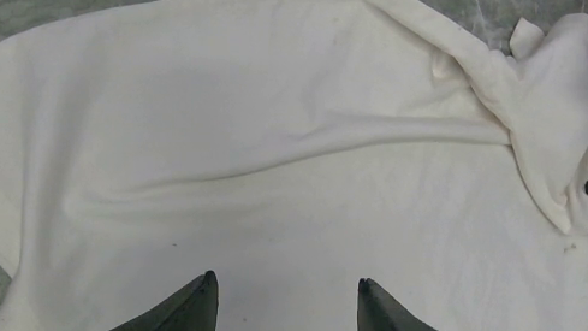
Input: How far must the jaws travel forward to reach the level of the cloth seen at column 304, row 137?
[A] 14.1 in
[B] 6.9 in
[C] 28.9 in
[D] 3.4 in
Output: [B]
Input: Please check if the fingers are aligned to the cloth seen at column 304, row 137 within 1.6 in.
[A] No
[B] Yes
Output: [A]
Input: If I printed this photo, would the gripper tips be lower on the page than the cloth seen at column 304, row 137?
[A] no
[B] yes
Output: [B]
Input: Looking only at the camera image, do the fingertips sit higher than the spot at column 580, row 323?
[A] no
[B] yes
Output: [B]
